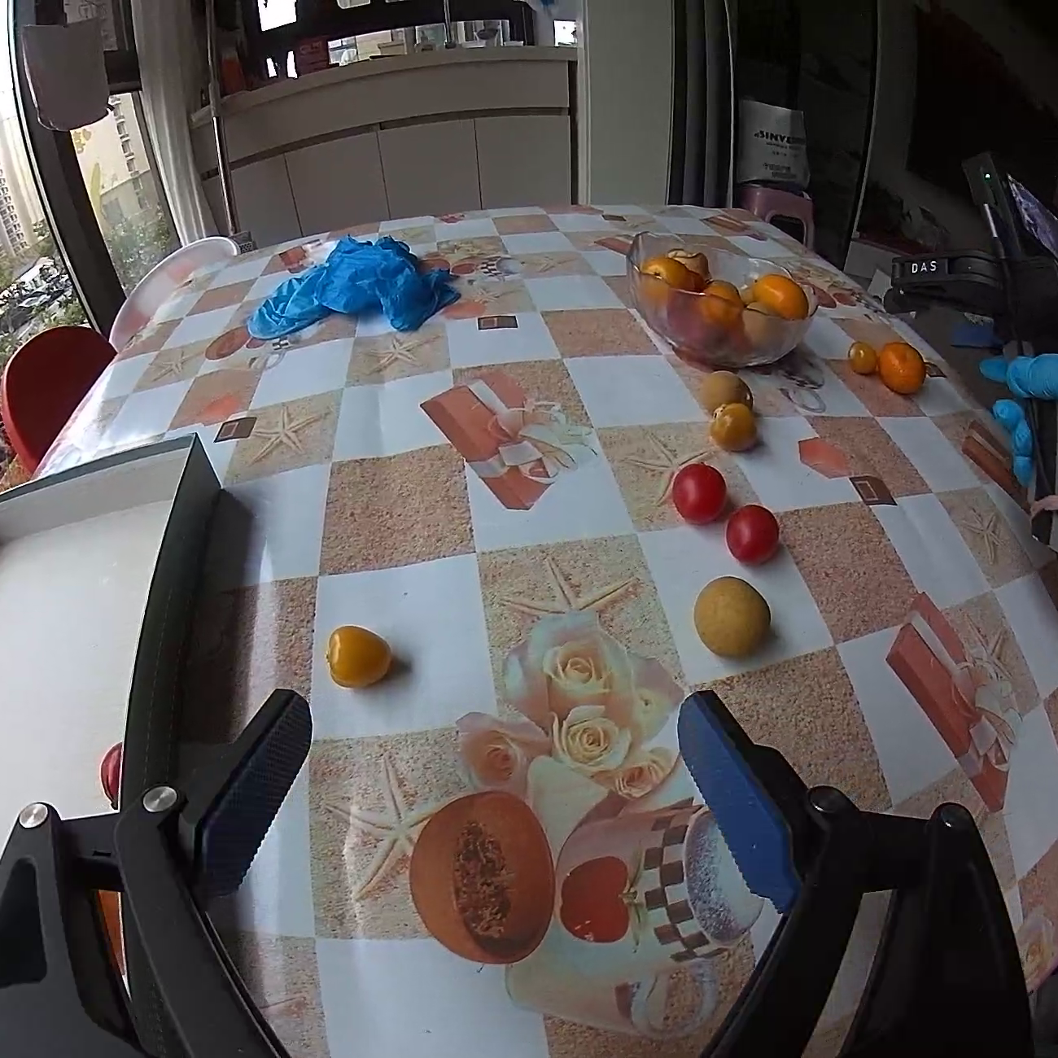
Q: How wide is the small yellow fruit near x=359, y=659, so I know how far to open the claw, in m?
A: 0.021 m
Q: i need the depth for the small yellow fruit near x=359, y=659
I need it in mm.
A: 152 mm
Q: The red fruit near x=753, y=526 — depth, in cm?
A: 17.0 cm
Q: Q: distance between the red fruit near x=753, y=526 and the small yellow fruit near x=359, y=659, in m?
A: 0.147 m
